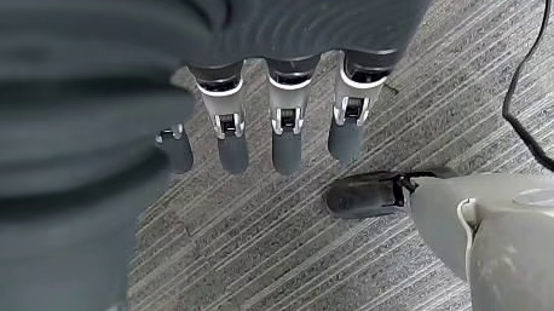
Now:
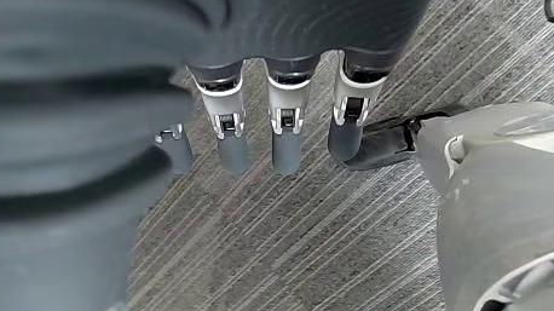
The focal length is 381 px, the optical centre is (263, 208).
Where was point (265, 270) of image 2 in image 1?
[233, 310]
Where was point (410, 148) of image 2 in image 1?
[398, 203]
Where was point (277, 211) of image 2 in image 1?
[254, 249]
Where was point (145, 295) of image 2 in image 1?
out of view
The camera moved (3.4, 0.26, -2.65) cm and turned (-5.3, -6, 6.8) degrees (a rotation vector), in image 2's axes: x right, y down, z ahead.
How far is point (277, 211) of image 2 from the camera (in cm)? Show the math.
In image 1: (254, 249)
Lens distortion: small
With the camera's turn undone = (254, 249) rotated by (5.3, 6, -6.8) degrees = (297, 212)
Parallax in x = 297 − 277 = 20 px
Pixels from centre = 297 − 263 = 34 px
Depth = (focal length × move right − pixels from centre × move ahead) / parallax = (381 × 3.4 − 34 × (-2.65)) / 20 = (1295.4 − (-90.1)) / 20 = 1385.5 / 20 = 69.3 cm
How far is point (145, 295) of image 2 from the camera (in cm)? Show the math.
In image 1: out of view, so can't triangulate
Depth ≈ 85.5 cm
